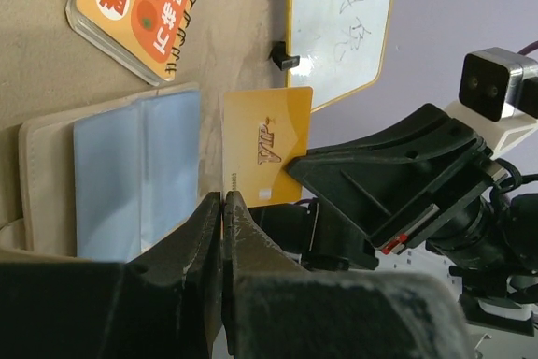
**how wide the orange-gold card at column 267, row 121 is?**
Around 5.4 cm

